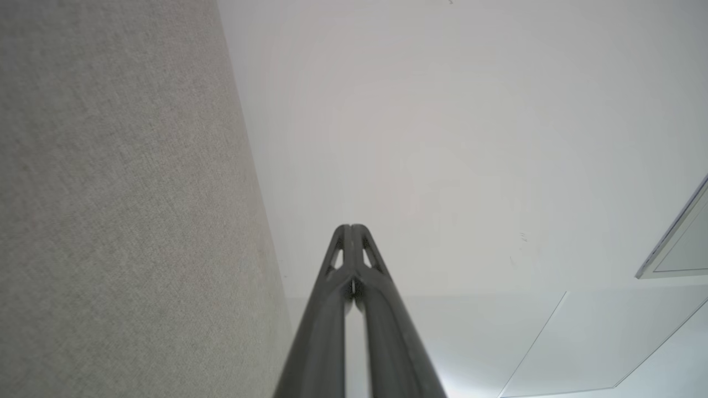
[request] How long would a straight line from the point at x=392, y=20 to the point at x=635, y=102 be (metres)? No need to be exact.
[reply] 0.46
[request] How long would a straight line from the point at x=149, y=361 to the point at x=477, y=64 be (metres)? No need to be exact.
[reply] 0.56
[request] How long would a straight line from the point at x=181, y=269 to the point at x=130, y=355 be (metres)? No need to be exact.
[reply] 0.07
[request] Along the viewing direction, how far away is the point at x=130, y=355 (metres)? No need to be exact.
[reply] 0.17
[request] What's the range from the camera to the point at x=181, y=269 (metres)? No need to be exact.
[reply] 0.22
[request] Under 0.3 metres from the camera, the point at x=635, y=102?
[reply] No.
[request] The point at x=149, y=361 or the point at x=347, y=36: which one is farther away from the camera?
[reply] point at x=347, y=36
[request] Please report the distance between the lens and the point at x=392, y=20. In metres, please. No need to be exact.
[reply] 0.43
